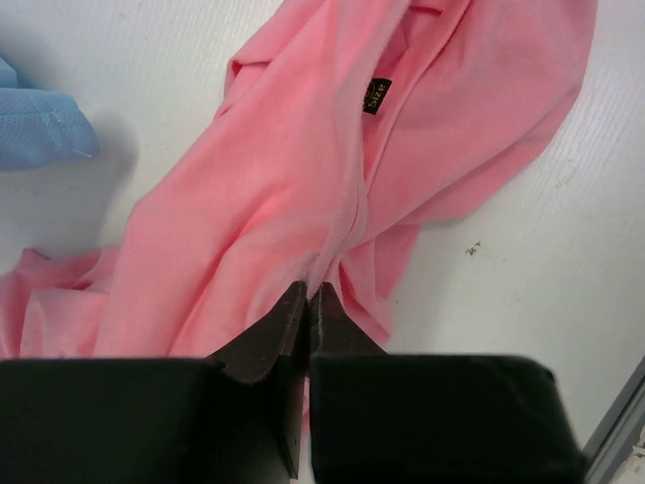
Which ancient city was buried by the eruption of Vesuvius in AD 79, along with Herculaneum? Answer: Pompeii
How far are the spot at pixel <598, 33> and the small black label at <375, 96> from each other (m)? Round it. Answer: 0.12 m
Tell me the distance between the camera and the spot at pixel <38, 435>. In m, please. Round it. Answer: 0.03 m
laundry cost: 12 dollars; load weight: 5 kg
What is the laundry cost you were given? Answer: 12 dollars
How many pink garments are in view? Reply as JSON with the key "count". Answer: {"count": 1}
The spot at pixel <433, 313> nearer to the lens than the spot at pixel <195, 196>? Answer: No
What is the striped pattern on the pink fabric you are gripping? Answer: It isn't striped; it's plain pink.
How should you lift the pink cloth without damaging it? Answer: Pinch a fold and lift gently.
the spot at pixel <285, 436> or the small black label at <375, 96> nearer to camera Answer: The spot at pixel <285, 436>
